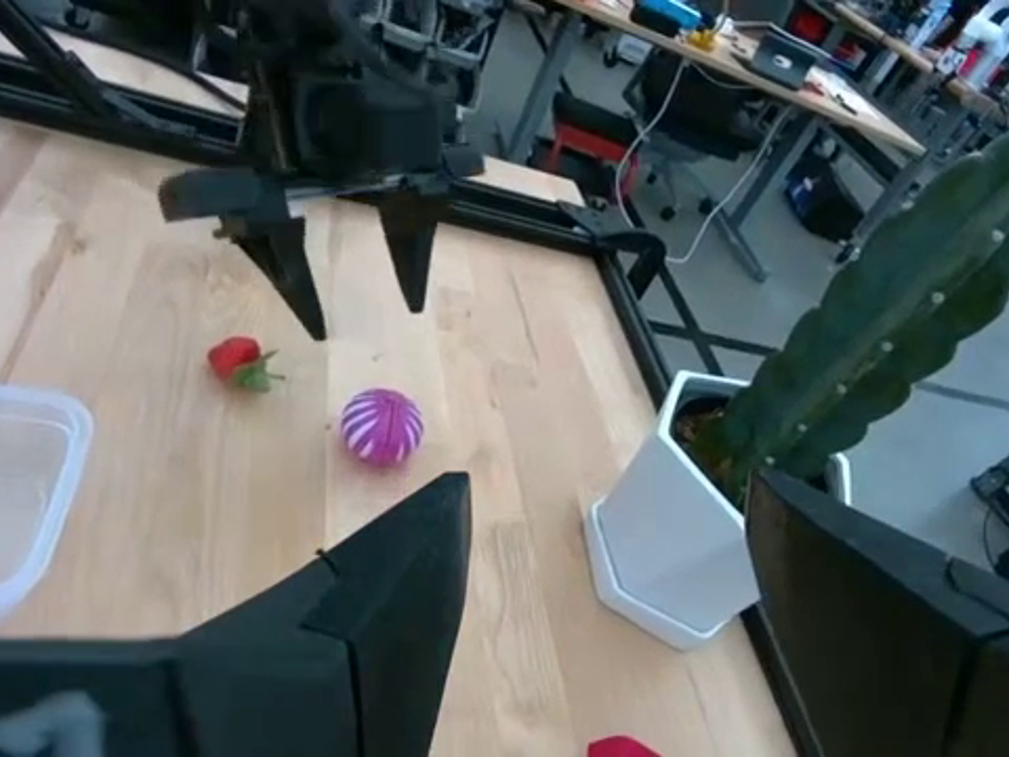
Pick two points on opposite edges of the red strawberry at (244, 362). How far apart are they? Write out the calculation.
Real size ≈ 4.4 cm
Opposite edges: (223, 341), (270, 388)
Size in the image = √((270 − 223)² + (388 − 341)²) = 66 px
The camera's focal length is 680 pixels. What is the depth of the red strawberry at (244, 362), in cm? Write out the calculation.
Depth = focal length × real size / size in the image = 680 × 4.4 / 66 = 45.3 cm
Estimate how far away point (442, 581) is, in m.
0.086
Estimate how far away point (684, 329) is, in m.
2.641
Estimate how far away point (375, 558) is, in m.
0.074
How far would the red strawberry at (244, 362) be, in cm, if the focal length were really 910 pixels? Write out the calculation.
Depth = focal length × real size / size in the image = 910 × 4.4 / 66 = 60.7 cm
